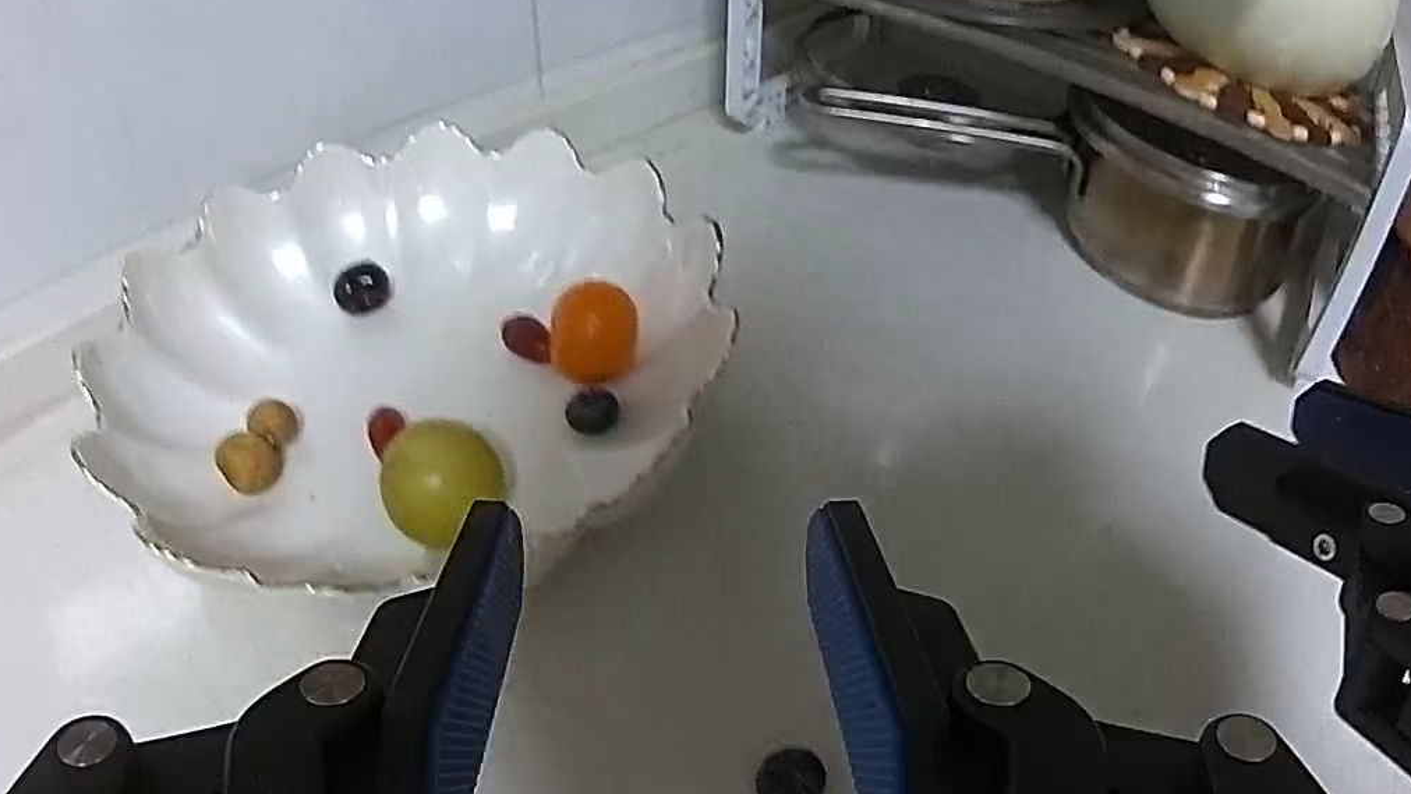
> Which object, the white scalloped bowl at (476, 235) or the orange fruit at (591, 323), has more distance to the camera?
The white scalloped bowl
> gripper aperture needed for the orange fruit at (591, 323)? (in cm) No need to be exact. Don't use digits.
Four centimetres
> Depth estimate for the pale tiled backsplash at (11, 90), please. (in cm) No need to be exact. Don't use digits.
Thirty-one centimetres
